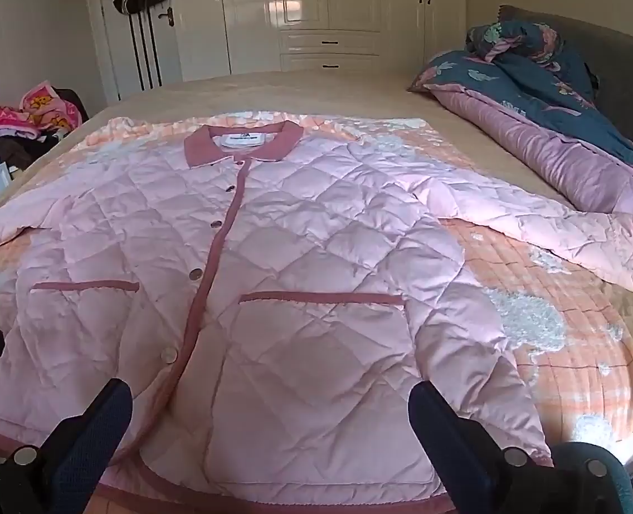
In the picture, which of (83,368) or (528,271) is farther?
(528,271)

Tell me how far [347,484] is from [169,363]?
15.9 centimetres

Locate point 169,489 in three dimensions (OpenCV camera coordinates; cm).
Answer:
(-9.1, 15.0, 16.7)

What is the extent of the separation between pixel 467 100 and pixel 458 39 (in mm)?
2093

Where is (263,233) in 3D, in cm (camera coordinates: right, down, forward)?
(-5.8, -2.7, 38.0)

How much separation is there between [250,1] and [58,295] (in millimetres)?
2692

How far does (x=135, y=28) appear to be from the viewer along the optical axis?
7.790 feet

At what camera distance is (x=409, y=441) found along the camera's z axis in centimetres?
18.6

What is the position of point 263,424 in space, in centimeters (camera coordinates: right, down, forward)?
(-3.2, 10.5, 19.5)

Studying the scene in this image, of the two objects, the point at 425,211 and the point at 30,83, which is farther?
the point at 30,83

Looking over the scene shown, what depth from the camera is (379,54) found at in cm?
241.3

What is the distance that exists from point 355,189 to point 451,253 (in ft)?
0.579

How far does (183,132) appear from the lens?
0.760m

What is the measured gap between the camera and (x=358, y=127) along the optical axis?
2.561 feet

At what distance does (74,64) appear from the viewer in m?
2.138

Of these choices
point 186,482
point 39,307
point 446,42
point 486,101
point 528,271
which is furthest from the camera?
point 446,42

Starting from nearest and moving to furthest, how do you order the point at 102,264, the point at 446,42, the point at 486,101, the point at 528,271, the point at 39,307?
the point at 39,307
the point at 102,264
the point at 528,271
the point at 486,101
the point at 446,42

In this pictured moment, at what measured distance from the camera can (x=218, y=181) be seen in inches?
19.84

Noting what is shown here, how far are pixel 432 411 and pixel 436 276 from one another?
23.2 centimetres

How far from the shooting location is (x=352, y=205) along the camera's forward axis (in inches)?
16.87

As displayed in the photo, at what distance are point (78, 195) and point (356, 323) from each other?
0.484m

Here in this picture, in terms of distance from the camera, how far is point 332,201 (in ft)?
1.446

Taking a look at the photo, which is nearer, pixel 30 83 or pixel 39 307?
pixel 39 307
